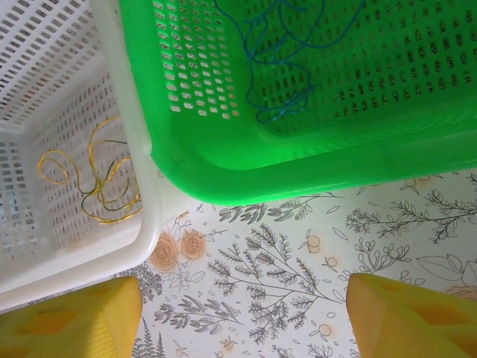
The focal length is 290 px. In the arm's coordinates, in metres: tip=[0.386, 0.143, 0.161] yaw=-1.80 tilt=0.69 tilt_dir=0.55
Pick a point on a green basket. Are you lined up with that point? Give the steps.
Green basket: at (390, 115)
Going straight down, the gripper lands at: (338, 229)
Offset right in the image ≈ 0.038 m
Offset up in the image ≈ 0.081 m
Image right, in the arm's axes = (cos(yaw), sin(yaw)) = (cos(-1.80), sin(-1.80)) = (-0.227, -0.974)
Image up, in the arm's axes = (-sin(yaw), cos(yaw)) = (0.974, -0.227)
Move = offset right × image right + offset up × image up = 0.038 × (-0.227, -0.974) + 0.081 × (0.974, -0.227) = (0.070, -0.055) m
Goal = tip + move = (0.386, 0.143) + (0.070, -0.055) = (0.456, 0.088) m
Distance to move = √(0.070² + (-0.055)²) = 0.089 m
Lined up (within 0.02 m)? 0.089 ≥ 0.02, so no
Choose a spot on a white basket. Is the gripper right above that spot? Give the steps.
White basket: at (57, 85)
Going straight down, the gripper lands at: (338, 229)
Offset right in the image ≈ -0.335 m
Offset up in the image ≈ 0.166 m
Image right, in the arm's axes = (cos(yaw), sin(yaw)) = (cos(-1.80), sin(-1.80)) = (-0.227, -0.974)
Image up, in the arm's axes = (-sin(yaw), cos(yaw)) = (0.974, -0.227)
Move = offset right × image right + offset up × image up = -0.335 × (-0.227, -0.974) + 0.166 × (0.974, -0.227) = (0.238, 0.289) m
Goal = tip + move = (0.386, 0.143) + (0.238, 0.289) = (0.624, 0.432) m
Distance to move = √(0.238² + 0.289²) = 0.374 m
Lined up (within 0.02 m)? 0.374 ≥ 0.02, so no
